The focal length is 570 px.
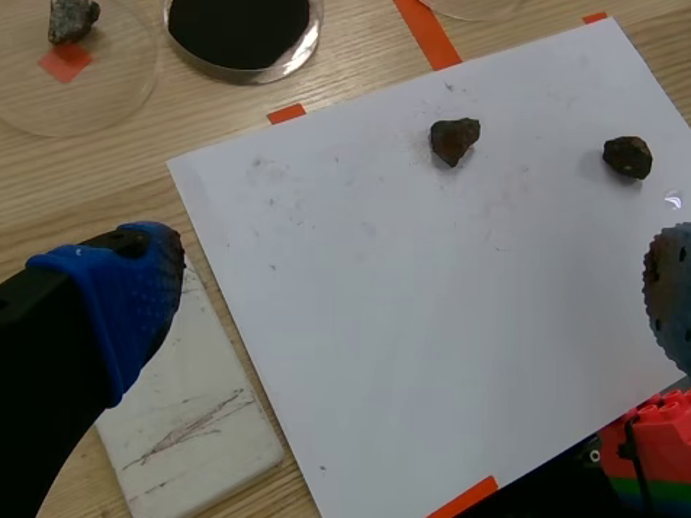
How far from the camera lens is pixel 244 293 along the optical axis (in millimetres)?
272

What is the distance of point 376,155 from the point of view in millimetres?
308

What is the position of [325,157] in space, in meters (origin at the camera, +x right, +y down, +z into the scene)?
(-0.010, -0.054, 0.303)

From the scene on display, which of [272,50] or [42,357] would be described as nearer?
[42,357]

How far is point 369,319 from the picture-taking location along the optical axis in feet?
0.909

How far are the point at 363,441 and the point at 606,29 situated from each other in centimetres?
30.3

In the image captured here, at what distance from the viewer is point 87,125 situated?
0.289 metres

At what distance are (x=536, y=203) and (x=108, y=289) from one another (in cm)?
26.8

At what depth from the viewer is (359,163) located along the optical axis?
305 millimetres

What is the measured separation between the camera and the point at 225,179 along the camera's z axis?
0.953ft

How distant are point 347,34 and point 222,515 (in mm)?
261

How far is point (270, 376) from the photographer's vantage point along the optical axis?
10.29 inches

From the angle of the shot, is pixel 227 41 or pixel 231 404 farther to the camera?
pixel 227 41

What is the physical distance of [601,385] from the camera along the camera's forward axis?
0.284m

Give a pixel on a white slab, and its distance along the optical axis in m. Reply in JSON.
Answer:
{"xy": [195, 427], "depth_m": 0.239}

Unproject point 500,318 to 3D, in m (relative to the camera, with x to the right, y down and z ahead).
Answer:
(0.078, 0.030, 0.287)

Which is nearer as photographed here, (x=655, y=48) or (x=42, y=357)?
(x=42, y=357)
